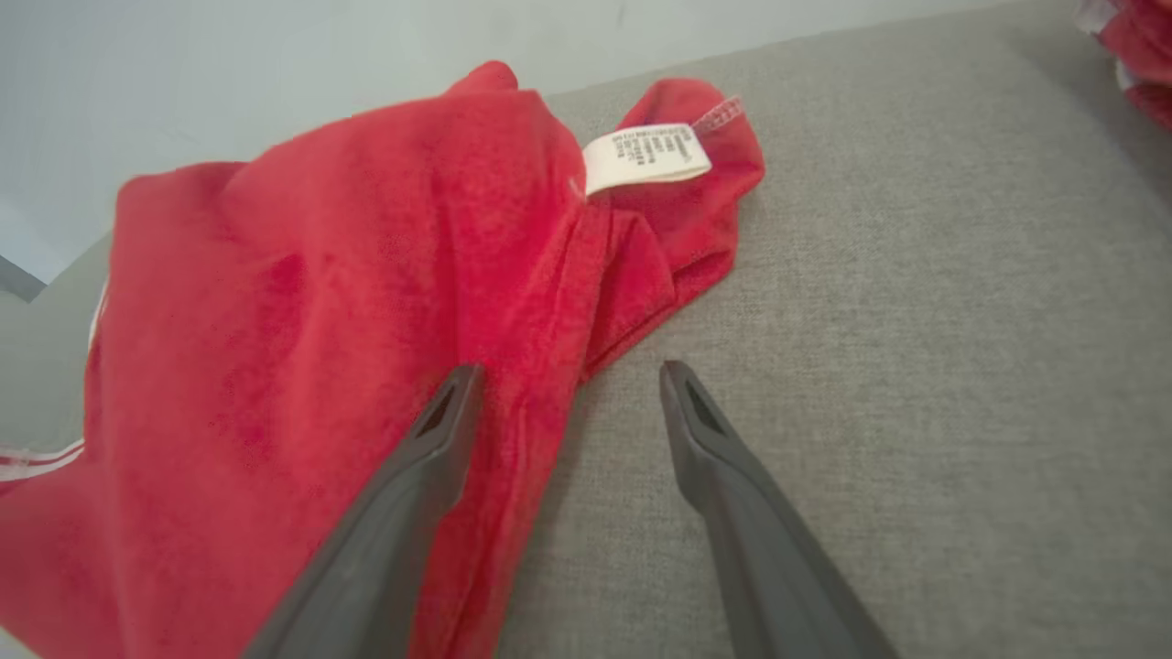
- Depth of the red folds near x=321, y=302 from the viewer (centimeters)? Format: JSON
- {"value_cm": 10.5}
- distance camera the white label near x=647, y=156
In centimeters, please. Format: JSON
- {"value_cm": 11.9}
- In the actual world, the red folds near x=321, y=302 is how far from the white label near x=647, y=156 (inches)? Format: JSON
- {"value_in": 3.5}
